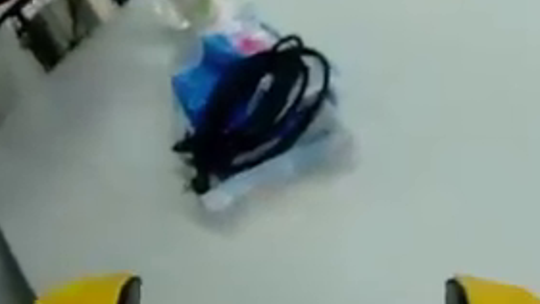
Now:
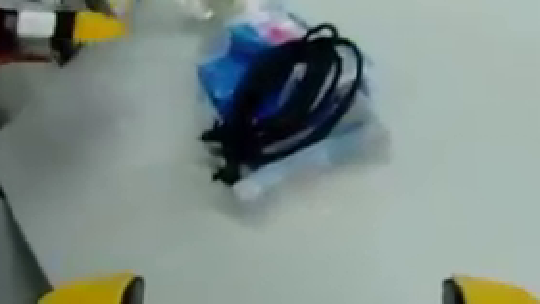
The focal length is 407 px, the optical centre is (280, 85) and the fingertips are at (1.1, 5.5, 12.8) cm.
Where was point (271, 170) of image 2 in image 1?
[240, 180]
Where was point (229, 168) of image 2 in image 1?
[200, 178]
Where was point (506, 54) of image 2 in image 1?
[476, 60]
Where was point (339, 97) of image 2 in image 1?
[305, 107]
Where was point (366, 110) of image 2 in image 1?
[332, 119]
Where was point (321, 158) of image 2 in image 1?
[288, 168]
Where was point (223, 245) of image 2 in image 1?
[197, 254]
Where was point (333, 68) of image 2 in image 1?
[299, 79]
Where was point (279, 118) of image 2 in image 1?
[247, 128]
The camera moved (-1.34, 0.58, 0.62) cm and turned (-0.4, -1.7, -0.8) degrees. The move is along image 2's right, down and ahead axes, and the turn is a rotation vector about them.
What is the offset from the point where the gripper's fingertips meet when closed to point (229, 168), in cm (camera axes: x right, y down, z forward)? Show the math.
In image 1: (200, 178)
Lens distortion: too large to triangulate
Depth by eye: about 25.3 cm
Right of the camera = (x - centre x) * depth / focal length = (229 - 280) * 25.3 / 407 = -3.2 cm
Down from the camera = (y - centre y) * depth / focal length = (168 - 85) * 25.3 / 407 = 5.2 cm
Offset = (right, down, depth) - fingertips = (-3.2, 5.2, 25.3) - (1.1, 5.5, 12.8) = (-4.3, -0.3, 12.5) cm
Between the fingers? no
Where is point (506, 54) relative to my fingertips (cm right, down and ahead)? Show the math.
In image 1: (476, 60)
Lens distortion: too large to triangulate
Depth by eye: about 27.1 cm
Right of the camera: about 16.9 cm
Down from the camera: about -2.3 cm
Offset = (right, down, depth) - fingertips = (16.9, -2.3, 27.1) - (1.1, 5.5, 12.8) = (15.8, -7.8, 14.3) cm
Between the fingers? no
